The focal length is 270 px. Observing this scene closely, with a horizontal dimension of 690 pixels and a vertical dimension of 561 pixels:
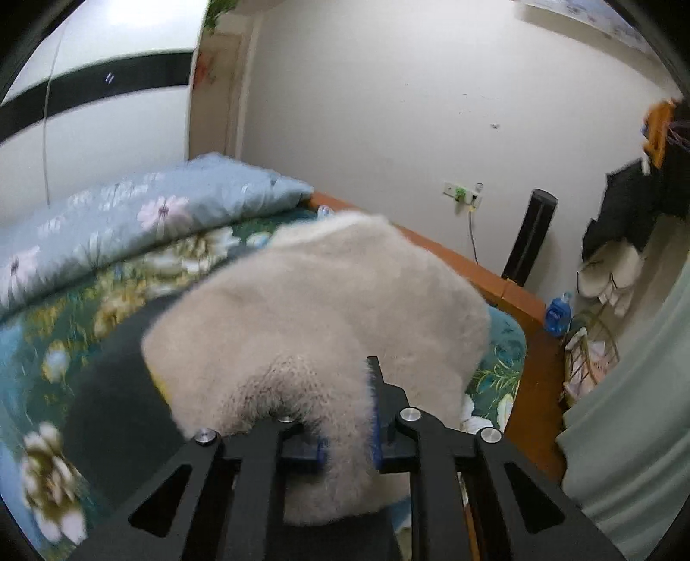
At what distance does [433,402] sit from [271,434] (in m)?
0.12

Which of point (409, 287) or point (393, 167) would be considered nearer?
point (409, 287)

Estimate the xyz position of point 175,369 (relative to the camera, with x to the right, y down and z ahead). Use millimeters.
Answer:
(-88, 38, 113)

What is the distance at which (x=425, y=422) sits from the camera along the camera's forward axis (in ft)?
0.24

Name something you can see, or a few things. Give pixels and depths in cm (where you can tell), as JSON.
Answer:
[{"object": "dark garment", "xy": [116, 367]}, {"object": "fluffy cream garment", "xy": [327, 302]}, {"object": "black tower", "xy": [530, 237], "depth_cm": 97.8}, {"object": "blue bottle", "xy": [558, 311], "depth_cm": 103.2}]

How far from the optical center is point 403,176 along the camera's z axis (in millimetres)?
1715

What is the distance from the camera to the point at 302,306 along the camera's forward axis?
13.1 centimetres

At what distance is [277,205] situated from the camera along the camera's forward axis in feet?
2.27

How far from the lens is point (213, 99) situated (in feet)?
8.36

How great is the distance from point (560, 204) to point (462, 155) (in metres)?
0.67

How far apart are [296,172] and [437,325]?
2.73 meters

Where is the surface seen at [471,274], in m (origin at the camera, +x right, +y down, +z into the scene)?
(0.285, -0.047, 0.540)

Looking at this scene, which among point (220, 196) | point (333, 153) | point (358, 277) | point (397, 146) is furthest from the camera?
point (333, 153)

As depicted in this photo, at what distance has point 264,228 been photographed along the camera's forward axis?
0.65 meters

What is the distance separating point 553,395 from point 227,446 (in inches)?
54.16

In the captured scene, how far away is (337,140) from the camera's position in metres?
2.01

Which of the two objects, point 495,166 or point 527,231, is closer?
point 527,231

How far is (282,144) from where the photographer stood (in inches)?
99.23
